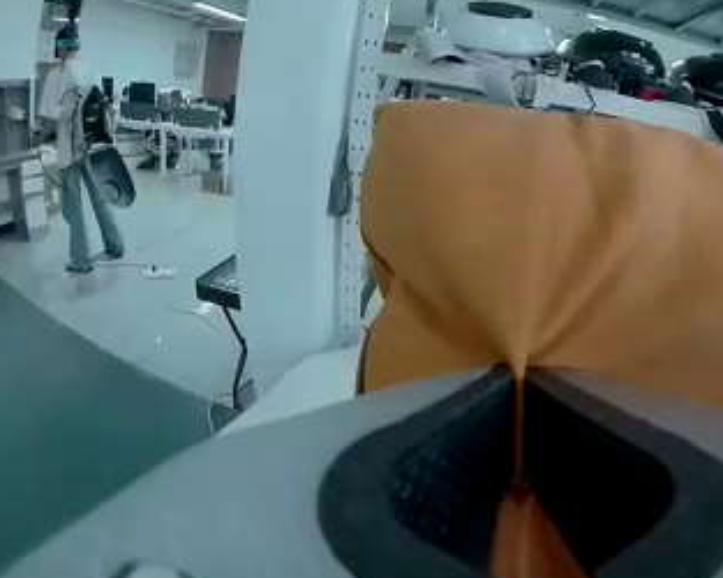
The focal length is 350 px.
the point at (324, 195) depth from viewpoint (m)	0.799
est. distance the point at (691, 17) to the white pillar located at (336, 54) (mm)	1182
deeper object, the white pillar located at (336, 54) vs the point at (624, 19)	point at (624, 19)
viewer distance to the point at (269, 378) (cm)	105.9
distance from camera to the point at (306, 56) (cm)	63.5
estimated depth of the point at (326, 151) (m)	0.753
